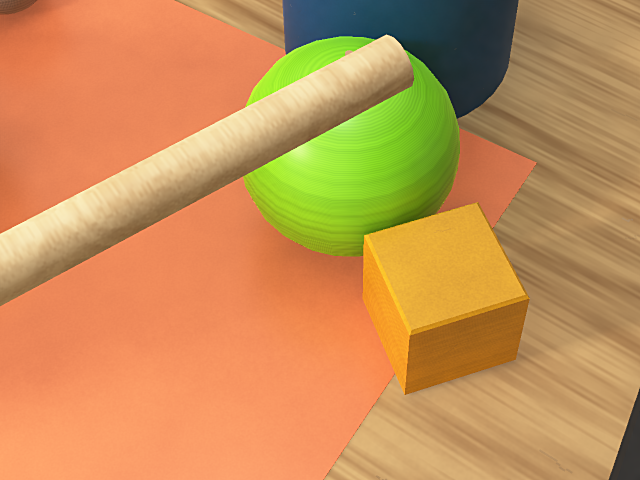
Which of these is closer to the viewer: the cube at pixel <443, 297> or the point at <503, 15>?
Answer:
cube at pixel <443, 297>
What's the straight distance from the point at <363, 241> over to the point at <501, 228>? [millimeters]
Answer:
65
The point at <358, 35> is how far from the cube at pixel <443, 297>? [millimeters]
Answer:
107
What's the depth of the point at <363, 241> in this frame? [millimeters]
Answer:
390
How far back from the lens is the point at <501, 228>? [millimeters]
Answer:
431
